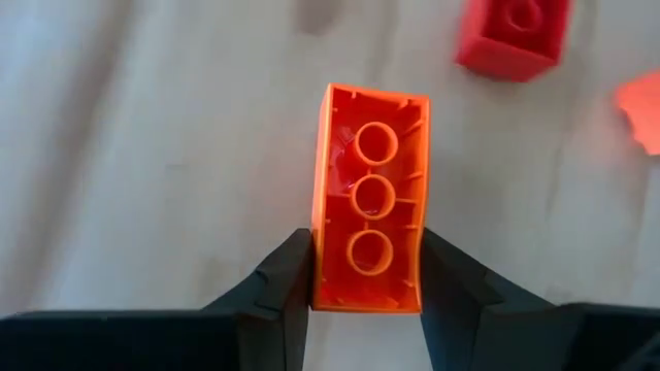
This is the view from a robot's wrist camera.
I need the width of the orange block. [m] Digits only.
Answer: 0.032
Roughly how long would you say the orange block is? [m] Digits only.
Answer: 0.062
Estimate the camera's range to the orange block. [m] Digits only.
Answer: 0.098
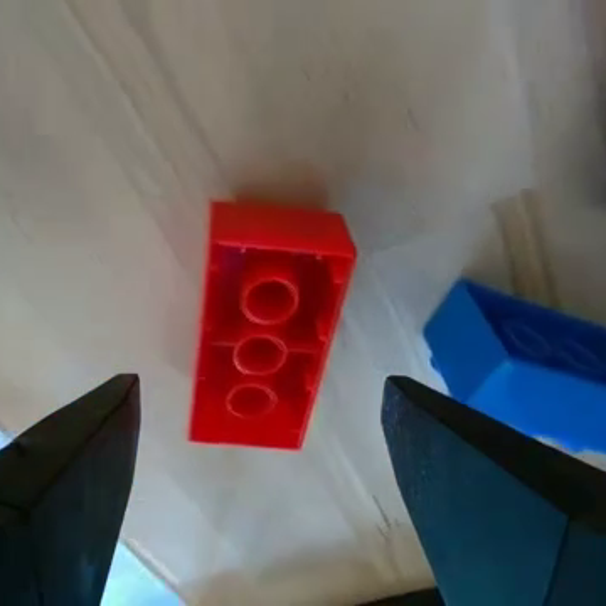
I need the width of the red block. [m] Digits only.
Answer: 0.031
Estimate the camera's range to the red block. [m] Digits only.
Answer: 0.127
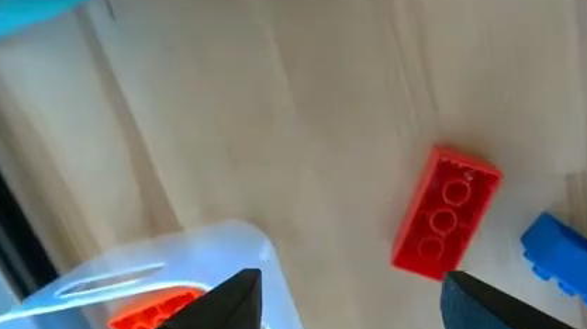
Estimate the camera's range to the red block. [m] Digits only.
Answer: 0.223
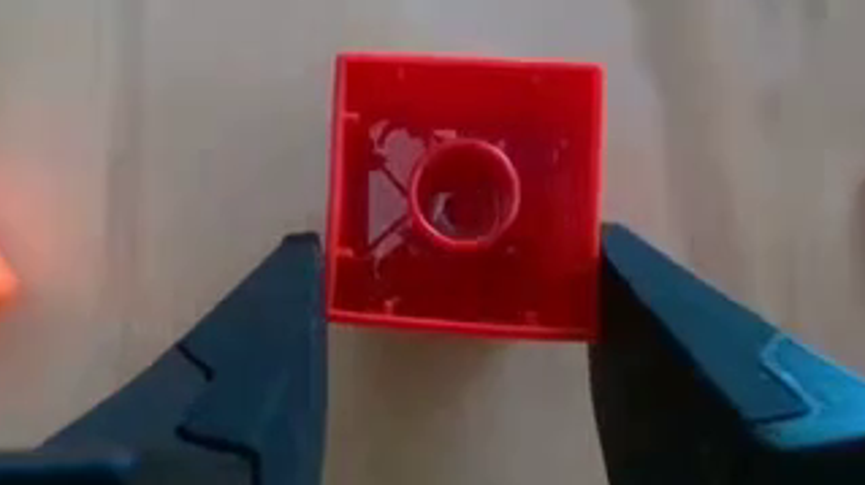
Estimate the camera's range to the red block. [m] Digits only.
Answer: 0.098
